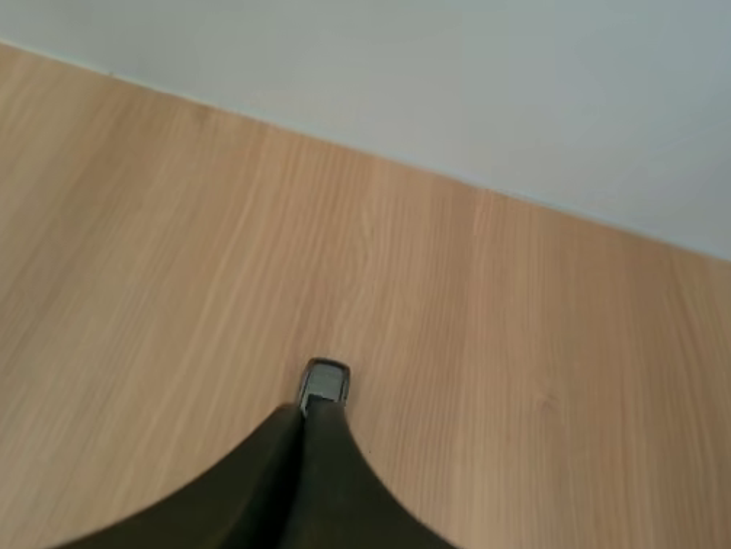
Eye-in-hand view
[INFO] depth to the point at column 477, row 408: 34 cm
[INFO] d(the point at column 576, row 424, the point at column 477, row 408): 7 cm
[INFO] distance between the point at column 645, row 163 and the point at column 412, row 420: 25 cm
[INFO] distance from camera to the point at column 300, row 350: 33 cm
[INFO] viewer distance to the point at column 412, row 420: 33 cm
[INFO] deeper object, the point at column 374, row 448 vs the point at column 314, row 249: the point at column 314, row 249
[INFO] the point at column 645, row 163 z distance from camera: 39 cm
